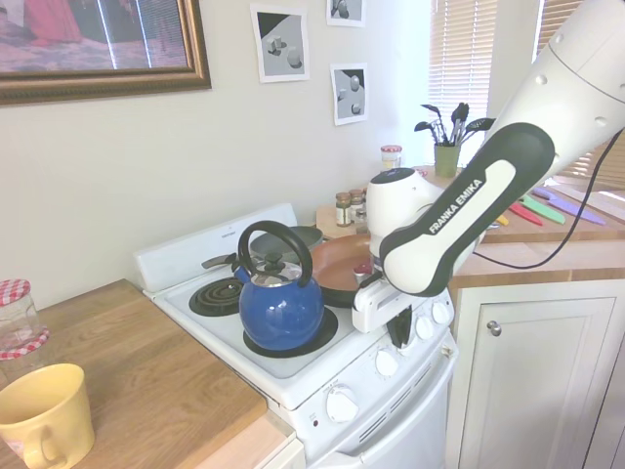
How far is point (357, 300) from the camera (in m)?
0.619
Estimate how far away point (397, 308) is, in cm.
67.0
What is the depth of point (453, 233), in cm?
43.3
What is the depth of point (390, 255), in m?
0.491
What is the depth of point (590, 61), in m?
0.329
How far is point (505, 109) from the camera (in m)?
0.398
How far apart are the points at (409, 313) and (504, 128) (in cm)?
41.6
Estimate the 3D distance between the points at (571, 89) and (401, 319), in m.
0.460
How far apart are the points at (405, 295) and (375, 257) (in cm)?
10.3
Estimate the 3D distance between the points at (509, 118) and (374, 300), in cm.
34.1
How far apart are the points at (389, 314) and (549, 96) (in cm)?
41.1
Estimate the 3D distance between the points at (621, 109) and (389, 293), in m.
0.397
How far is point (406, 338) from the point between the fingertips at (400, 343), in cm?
2.0
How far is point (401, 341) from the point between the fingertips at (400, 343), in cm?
2.2
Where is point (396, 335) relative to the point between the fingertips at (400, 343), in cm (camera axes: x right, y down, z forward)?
-1.4, -2.2, -2.7
